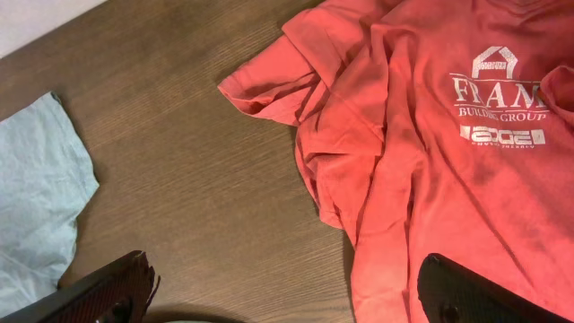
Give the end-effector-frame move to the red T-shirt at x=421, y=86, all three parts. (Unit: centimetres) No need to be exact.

right by 13cm, up by 2cm, forward by 20cm

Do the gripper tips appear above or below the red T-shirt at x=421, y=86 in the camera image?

below

